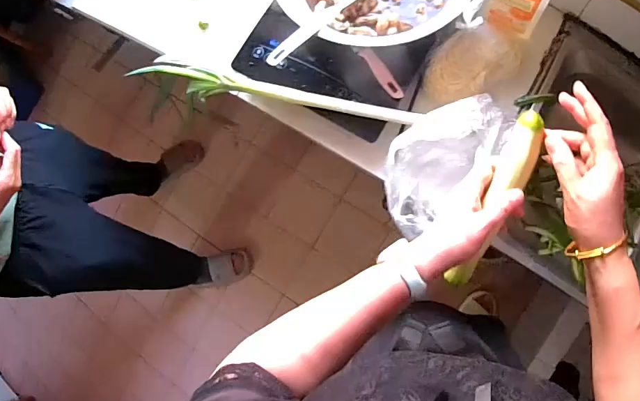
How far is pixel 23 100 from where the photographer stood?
171.5 cm

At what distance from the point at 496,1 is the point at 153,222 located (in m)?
1.432

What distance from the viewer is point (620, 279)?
31.4cm

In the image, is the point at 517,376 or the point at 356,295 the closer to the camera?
the point at 517,376

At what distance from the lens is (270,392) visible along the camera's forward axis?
1.163ft

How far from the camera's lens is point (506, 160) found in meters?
0.422

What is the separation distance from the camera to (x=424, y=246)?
0.434 meters

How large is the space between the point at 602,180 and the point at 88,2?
1095 millimetres

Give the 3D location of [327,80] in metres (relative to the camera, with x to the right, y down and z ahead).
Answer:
(0.011, -0.194, 0.673)

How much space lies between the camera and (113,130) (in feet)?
5.600

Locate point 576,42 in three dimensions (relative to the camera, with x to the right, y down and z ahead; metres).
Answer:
(0.457, -0.291, 0.634)

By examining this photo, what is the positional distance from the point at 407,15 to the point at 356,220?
926 mm

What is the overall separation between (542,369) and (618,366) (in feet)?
2.829

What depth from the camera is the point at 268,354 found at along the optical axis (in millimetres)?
397

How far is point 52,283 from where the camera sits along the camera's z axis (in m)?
0.719

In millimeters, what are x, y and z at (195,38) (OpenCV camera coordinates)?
(-241, -307, 753)

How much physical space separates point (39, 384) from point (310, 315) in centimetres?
208.5

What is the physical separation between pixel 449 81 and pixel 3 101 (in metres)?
0.678

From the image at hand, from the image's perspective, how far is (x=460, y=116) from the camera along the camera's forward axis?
1.790 ft
